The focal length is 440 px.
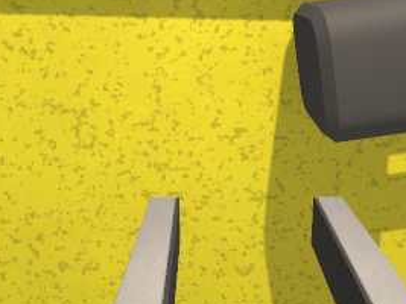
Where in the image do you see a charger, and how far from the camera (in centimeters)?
[380, 61], 11.4 centimeters

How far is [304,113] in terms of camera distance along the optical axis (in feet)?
0.536

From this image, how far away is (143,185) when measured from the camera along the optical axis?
176mm

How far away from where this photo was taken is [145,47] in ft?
0.509

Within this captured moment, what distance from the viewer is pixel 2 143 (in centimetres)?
17.0

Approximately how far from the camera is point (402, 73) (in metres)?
0.115
